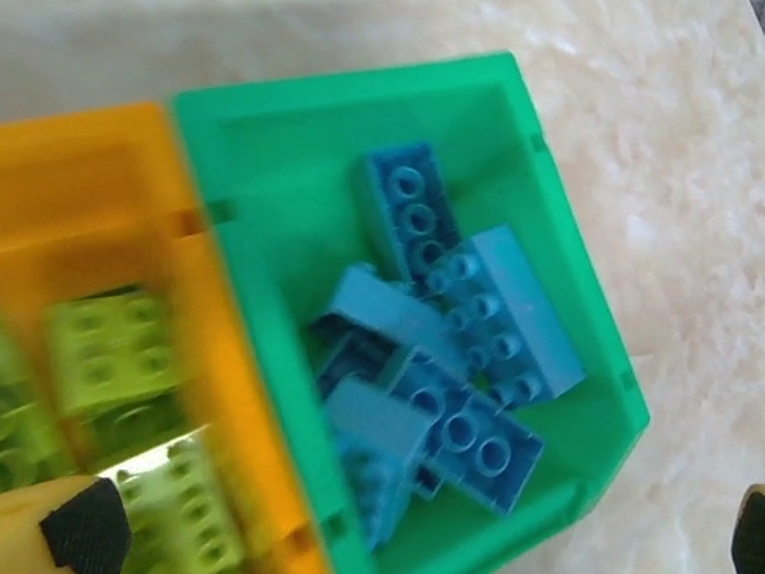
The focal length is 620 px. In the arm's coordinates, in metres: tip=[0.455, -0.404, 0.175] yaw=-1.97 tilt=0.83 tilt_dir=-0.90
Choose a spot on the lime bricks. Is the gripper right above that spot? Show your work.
Lime bricks: at (119, 351)
Going straight down, the gripper lands at: (287, 481)
Error right in the image: about -0.042 m
Error up in the image: about 0.036 m
Image right, in the arm's axes = (cos(yaw), sin(yaw)) = (cos(-1.97), sin(-1.97)) = (-0.389, -0.921)
Image up, in the arm's axes = (-sin(yaw), cos(yaw)) = (0.921, -0.389)
Move = error right * image right + error up * image up = -0.042 * (-0.389, -0.921) + 0.036 * (0.921, -0.389) = (0.049, 0.025) m
Goal = tip + move = (0.455, -0.404) + (0.049, 0.025) = (0.504, -0.379) m
Length of the move = sqrt(0.049^2 + 0.025^2) = 0.055 m
Lined up (within 0.02 m)? 0.055 >= 0.02, so no
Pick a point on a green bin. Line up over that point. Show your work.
Green bin: at (278, 162)
Going straight down, the gripper lands at: (287, 481)
Error right in the image: about 0.002 m
Error up in the image: about 0.107 m
Image right, in the arm's axes = (cos(yaw), sin(yaw)) = (cos(-1.97), sin(-1.97)) = (-0.389, -0.921)
Image up, in the arm's axes = (-sin(yaw), cos(yaw)) = (0.921, -0.389)
Move = error right * image right + error up * image up = 0.002 * (-0.389, -0.921) + 0.107 * (0.921, -0.389) = (0.098, -0.043) m
Goal = tip + move = (0.455, -0.404) + (0.098, -0.043) = (0.553, -0.447) m
Length of the move = sqrt(0.098^2 + (-0.043)^2) = 0.107 m
Lined up already (within 0.02 m)? 0.107 >= 0.02, so no
